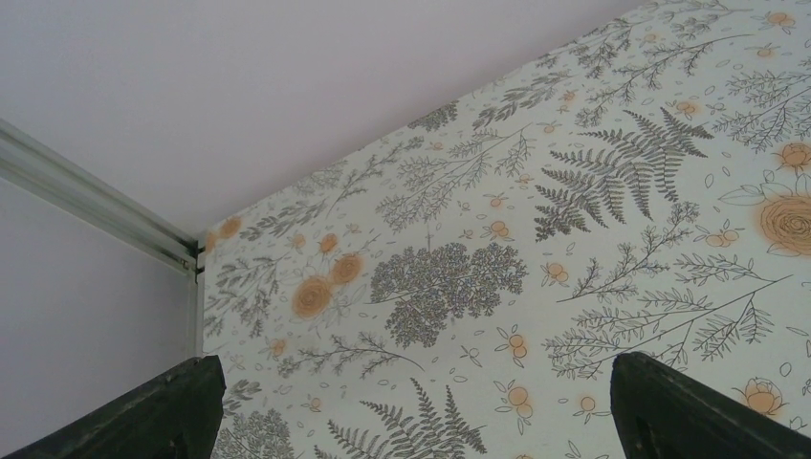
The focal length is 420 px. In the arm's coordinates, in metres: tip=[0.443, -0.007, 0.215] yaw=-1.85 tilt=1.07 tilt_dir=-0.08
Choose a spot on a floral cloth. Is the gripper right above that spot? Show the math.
Floral cloth: at (567, 227)
Where the gripper would land: below the picture
Gap right in the picture ≈ 0.053 m
Gap up in the picture ≈ 0.156 m
Picture right, in the arm's axes = (cos(yaw), sin(yaw)) = (cos(-1.85), sin(-1.85)) = (-0.276, -0.961)
Picture up, in the arm's axes = (-sin(yaw), cos(yaw)) = (0.961, -0.276)
Move = gap right × picture right + gap up × picture up = 0.053 × (-0.276, -0.961) + 0.156 × (0.961, -0.276) = (0.135, -0.094) m
Target = tip + move = (0.443, -0.007) + (0.135, -0.094) = (0.578, -0.101) m
Distance to move = √(0.135² + (-0.094)²) = 0.165 m
Lined up (within 0.02 m)? 0.165 ≥ 0.02, so no
